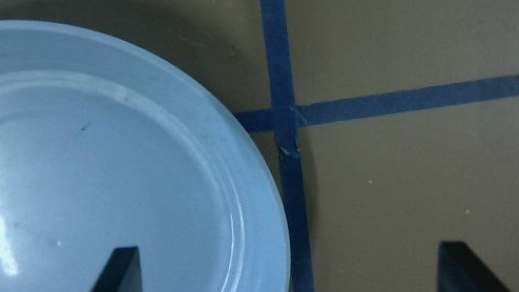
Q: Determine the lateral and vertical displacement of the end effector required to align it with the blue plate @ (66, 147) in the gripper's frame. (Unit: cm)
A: Jog 8.8 centimetres to the left and 2.6 centimetres up.
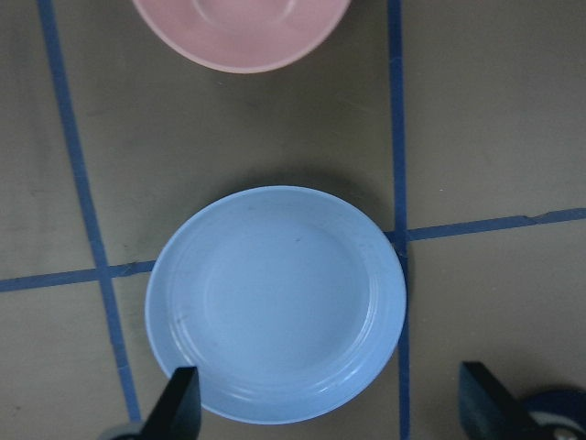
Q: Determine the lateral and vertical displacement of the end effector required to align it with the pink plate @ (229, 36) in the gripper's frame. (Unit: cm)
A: Jog 5.6 centimetres to the left and 16.6 centimetres up.
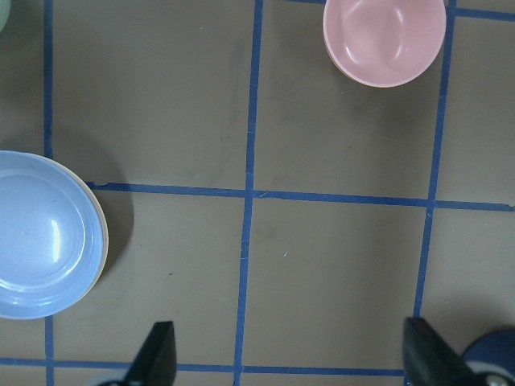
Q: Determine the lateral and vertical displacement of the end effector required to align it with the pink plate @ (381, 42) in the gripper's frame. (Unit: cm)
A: Jog 13.1 centimetres to the right and 20.8 centimetres up.
